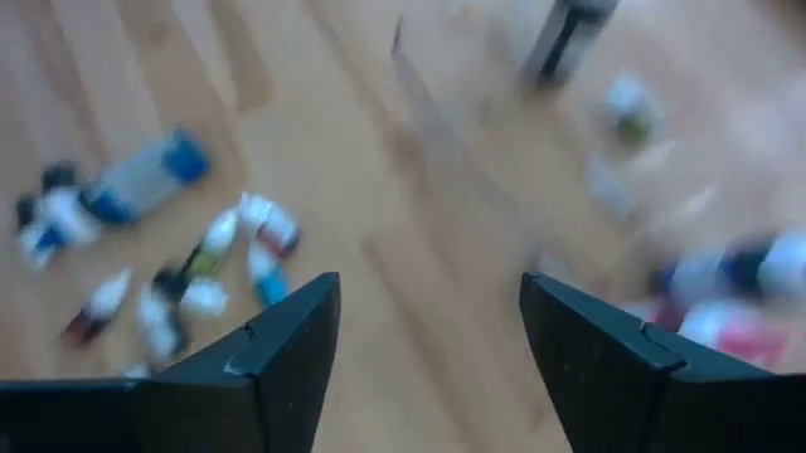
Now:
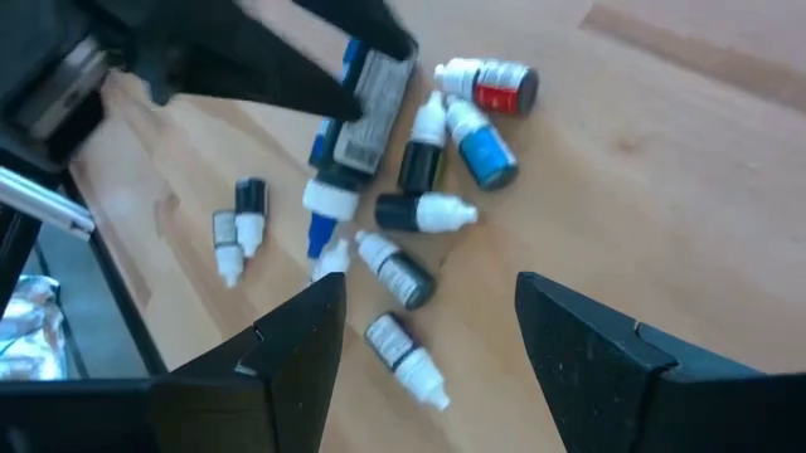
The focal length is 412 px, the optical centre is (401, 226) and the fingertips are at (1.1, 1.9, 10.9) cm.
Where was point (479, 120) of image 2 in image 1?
[259, 249]
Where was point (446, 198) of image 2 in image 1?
[217, 284]
